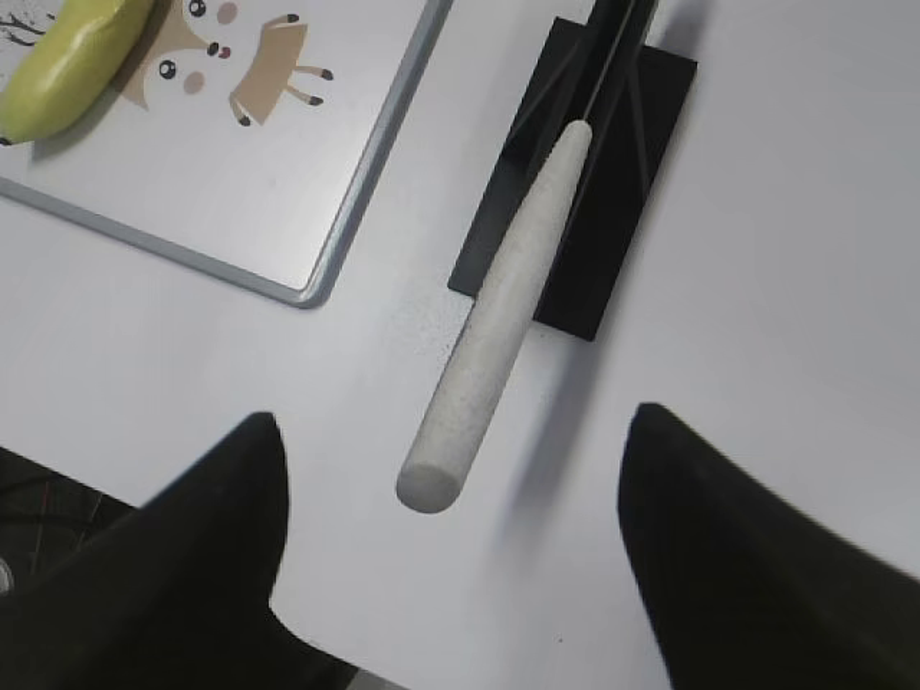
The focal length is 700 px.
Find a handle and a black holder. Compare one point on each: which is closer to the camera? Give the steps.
Handle: at (462, 408), depth ≈ 20.5 cm
Black holder: at (595, 68), depth ≈ 24.3 cm
Comparison: 20.5 < 24.3
Closer: handle
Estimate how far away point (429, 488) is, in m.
0.21
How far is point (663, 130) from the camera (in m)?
0.36
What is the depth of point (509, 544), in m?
0.34
